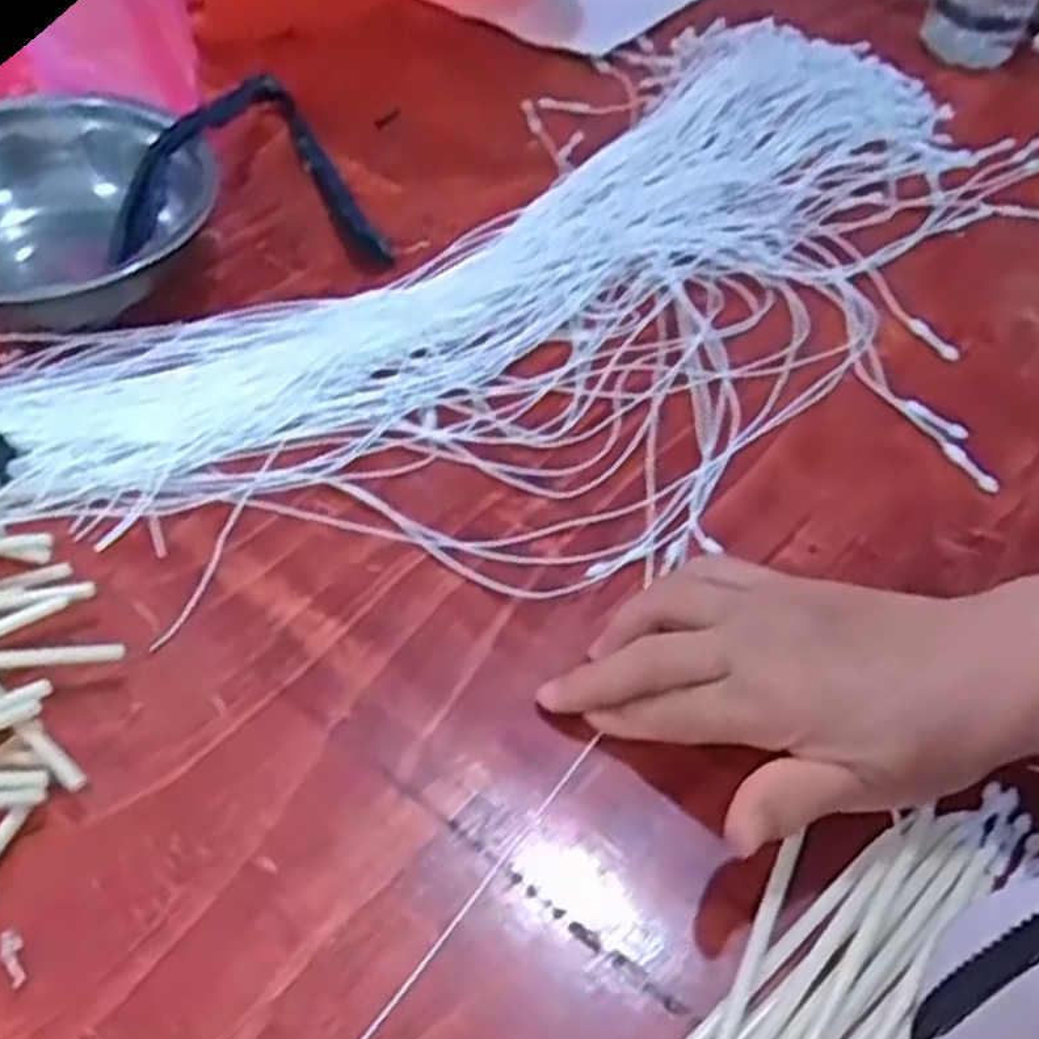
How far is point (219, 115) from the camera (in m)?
0.550
